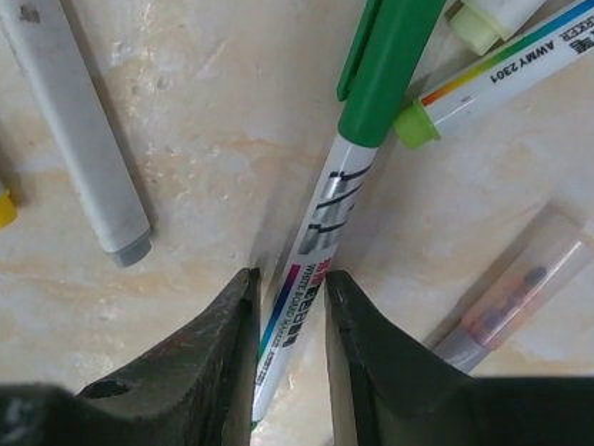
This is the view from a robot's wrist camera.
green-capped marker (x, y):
[330, 207]
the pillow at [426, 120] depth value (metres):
No pillow in view.
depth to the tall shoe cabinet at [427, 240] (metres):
No tall shoe cabinet in view.
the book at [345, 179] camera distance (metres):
Not in view.
